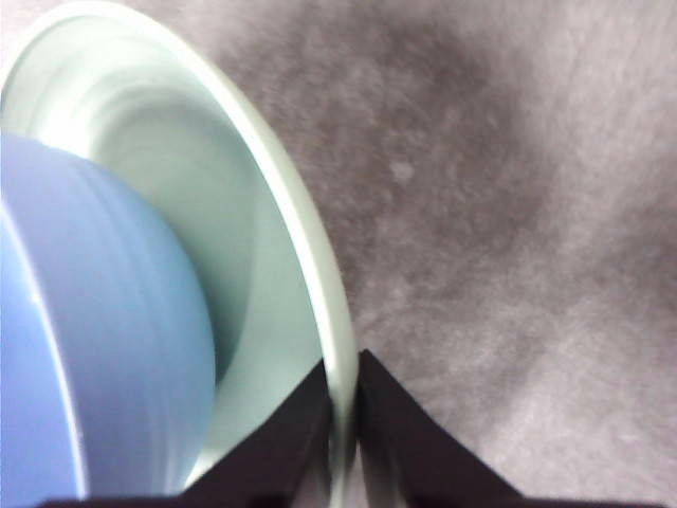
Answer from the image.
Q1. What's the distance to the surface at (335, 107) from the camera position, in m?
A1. Estimated at 0.186 meters.

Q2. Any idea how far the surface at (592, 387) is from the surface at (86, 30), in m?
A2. Around 0.174 meters.

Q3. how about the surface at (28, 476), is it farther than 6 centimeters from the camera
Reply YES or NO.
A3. YES

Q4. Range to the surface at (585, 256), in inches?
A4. The depth is 5.5 inches.

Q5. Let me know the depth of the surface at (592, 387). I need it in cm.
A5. Close to 13.7 centimeters.

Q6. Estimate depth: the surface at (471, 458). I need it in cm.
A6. That's 7.4 centimeters.

